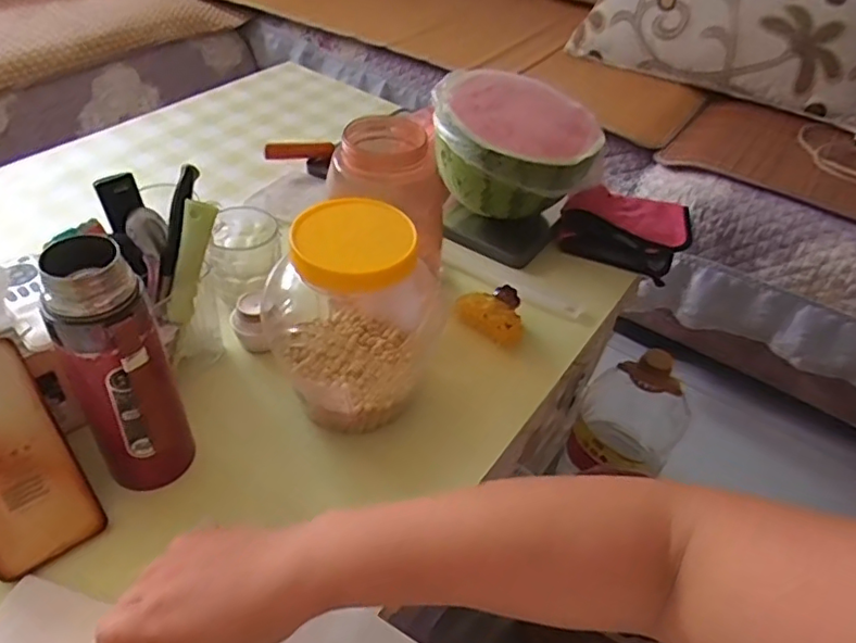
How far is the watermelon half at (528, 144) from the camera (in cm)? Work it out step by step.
Edge pixels: (434, 144), (605, 144)
Physical span ≈ 21.0 cm
Span in pixels = 605 - 434 = 171 px
Focal length ≈ 620 px
Distance = focal length · physical span / span in pixels = 620 · 21.0 / 171 = 76.1 cm
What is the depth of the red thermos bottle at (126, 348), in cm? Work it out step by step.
Edge pixels: (69, 237), (160, 488)
Physical span ≈ 19.3 cm
Span in pixels = √((160 - 69)² + (488 - 237)²) = 267 px
Distance = focal length · physical span / span in pixels = 620 · 19.3 / 267 = 44.8 cm
